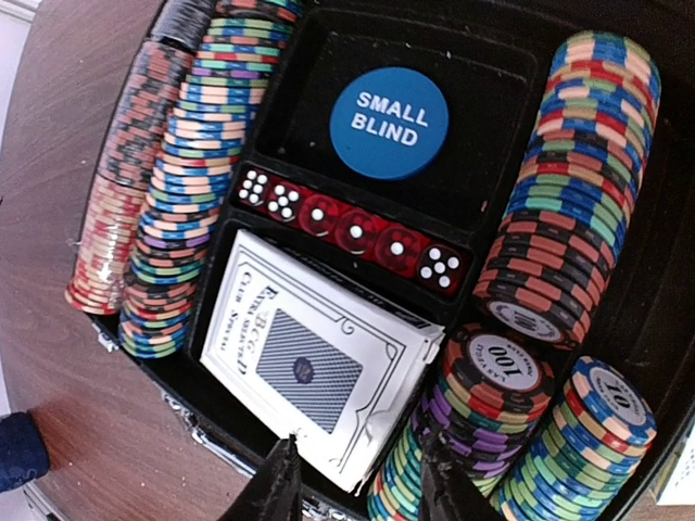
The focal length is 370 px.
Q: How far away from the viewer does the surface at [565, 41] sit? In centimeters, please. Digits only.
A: 9.1
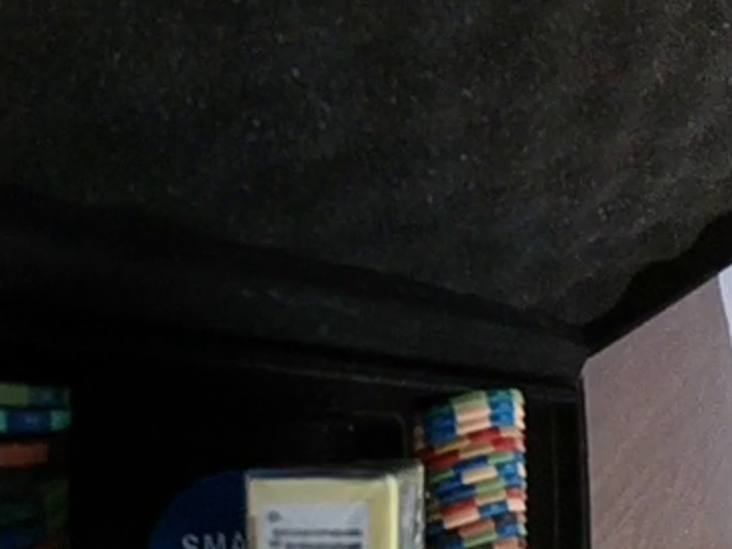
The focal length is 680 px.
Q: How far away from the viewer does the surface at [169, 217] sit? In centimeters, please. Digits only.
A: 12.4
